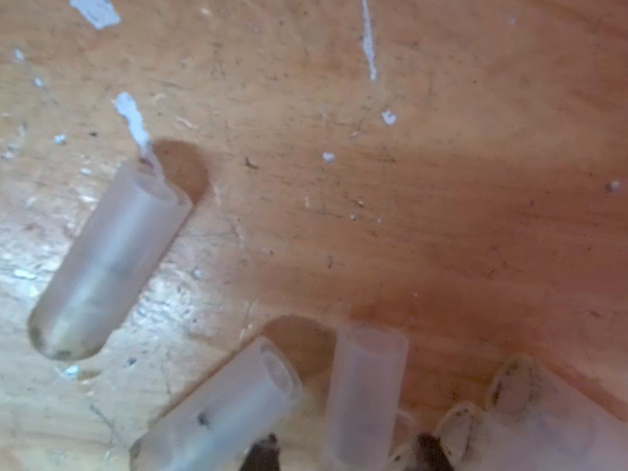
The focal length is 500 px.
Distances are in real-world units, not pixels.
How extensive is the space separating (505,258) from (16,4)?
112 mm

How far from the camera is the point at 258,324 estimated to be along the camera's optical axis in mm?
115

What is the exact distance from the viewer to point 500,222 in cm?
10.9

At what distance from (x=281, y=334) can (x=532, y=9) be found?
8.5 centimetres

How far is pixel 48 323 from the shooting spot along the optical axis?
10.1 centimetres

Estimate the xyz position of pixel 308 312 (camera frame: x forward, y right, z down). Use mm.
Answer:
(114, -1, 15)

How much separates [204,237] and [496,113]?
6.7 centimetres

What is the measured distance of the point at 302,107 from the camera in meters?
0.103

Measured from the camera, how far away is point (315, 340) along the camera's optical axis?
116 millimetres

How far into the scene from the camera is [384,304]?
0.114 m

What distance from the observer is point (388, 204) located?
10.8 cm

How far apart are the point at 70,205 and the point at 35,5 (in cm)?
3.8

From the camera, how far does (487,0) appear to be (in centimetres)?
9.7

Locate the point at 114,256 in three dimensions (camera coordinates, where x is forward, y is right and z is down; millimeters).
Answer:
(97, -37, 3)

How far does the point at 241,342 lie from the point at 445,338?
1.81 inches

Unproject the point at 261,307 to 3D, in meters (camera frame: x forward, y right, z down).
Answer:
(0.114, -0.011, 0.014)

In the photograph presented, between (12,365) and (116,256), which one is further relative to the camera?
(12,365)

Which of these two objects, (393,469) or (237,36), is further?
(393,469)

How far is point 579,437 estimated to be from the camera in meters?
0.111
